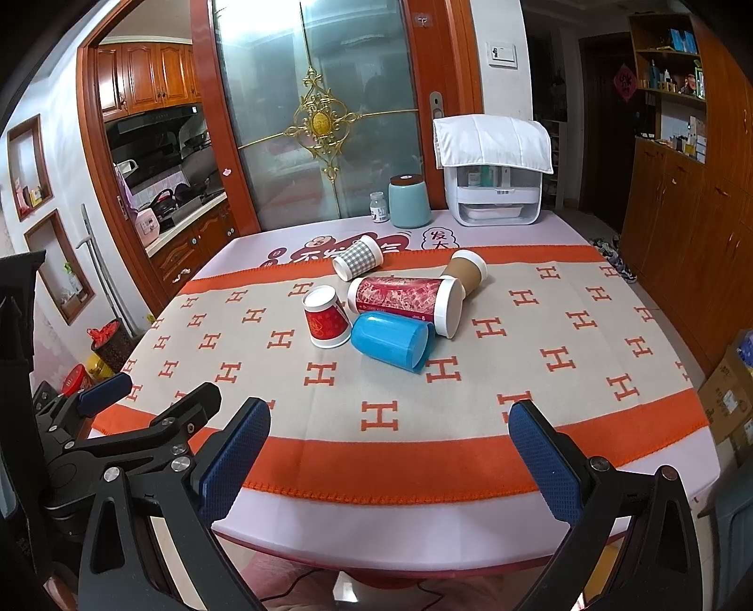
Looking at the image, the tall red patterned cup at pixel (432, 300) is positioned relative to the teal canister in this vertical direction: down.
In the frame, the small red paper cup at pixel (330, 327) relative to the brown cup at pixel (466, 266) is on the left.
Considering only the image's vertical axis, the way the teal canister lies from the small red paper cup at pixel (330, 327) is up.
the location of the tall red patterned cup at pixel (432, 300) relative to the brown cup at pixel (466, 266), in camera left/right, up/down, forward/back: 73 millimeters left, 65 millimeters down and 85 millimeters back
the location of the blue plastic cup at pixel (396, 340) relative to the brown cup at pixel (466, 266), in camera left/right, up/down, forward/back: 123 millimeters left, 119 millimeters down and 105 millimeters back
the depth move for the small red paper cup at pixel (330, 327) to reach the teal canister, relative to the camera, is farther
